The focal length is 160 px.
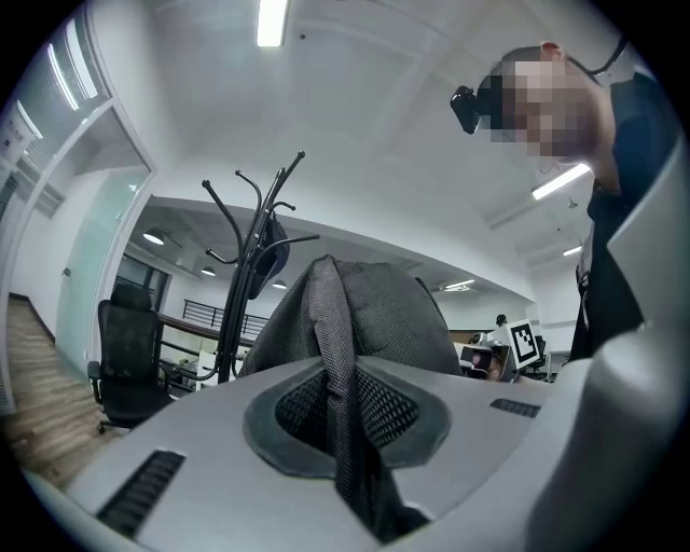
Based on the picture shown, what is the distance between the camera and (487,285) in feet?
8.079

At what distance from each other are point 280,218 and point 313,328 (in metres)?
1.602

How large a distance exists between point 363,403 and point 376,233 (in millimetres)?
1737

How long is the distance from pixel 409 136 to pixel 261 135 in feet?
6.457

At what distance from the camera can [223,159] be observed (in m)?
1.407

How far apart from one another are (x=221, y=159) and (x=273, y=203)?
6.239 feet

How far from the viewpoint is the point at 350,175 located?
1844 millimetres

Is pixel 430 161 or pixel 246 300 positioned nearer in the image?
pixel 246 300

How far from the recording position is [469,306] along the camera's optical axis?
4470 millimetres

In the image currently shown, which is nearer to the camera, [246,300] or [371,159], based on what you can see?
[246,300]

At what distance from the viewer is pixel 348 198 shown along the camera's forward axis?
172.3cm

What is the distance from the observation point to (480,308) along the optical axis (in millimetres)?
4211

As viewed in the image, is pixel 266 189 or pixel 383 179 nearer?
pixel 266 189

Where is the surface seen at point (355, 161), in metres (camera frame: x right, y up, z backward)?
(0.171, 1.562, -1.921)

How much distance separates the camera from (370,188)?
1.879 m

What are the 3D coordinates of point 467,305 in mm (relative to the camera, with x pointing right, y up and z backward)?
(4085, -948, -4526)

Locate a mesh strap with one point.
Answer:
[335,421]

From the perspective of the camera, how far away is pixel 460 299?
4734 mm
